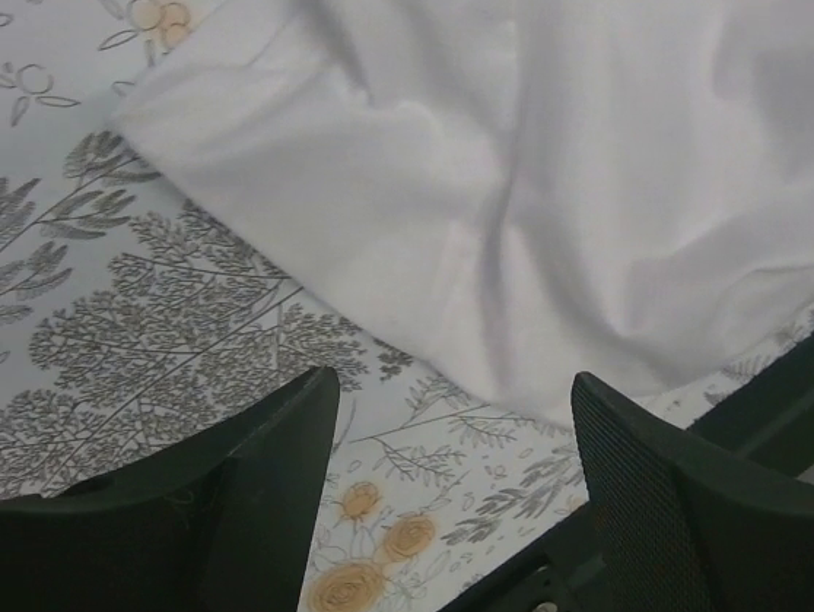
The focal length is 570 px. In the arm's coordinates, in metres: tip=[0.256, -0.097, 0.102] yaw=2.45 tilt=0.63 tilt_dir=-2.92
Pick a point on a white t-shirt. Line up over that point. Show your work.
White t-shirt: pixel (584, 176)
Where the gripper would land: (359, 275)
Offset right in the image ≈ 0.101 m
Offset up in the image ≈ 0.033 m
Image right, in the arm's axes = (cos(yaw), sin(yaw)) = (cos(2.45), sin(2.45)) = (-0.770, 0.638)
Image up, in the arm's axes = (-sin(yaw), cos(yaw)) = (-0.638, -0.770)
Move = offset right · image right + offset up · image up = 0.101 · (-0.770, 0.638) + 0.033 · (-0.638, -0.770) = (-0.099, 0.039) m
Goal = tip + move = (0.256, -0.097) + (-0.099, 0.039) = (0.157, -0.058) m
Distance to move = √((-0.099)² + 0.039²) = 0.106 m
Lined up before the move (within 0.02 m)? 0.106 ≥ 0.02, so no
